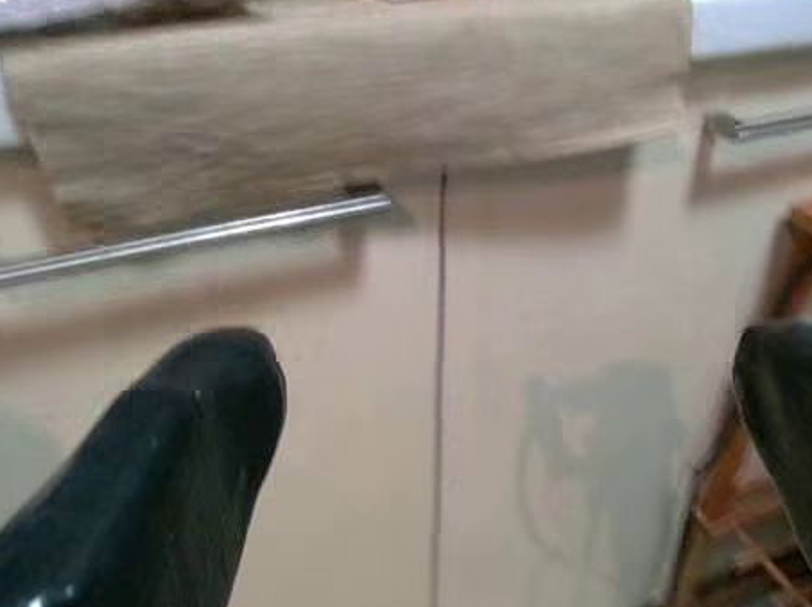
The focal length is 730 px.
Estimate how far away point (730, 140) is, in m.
0.453
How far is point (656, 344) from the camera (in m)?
0.558
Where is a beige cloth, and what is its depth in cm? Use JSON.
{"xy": [341, 70], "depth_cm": 30.0}
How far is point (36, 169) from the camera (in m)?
0.292
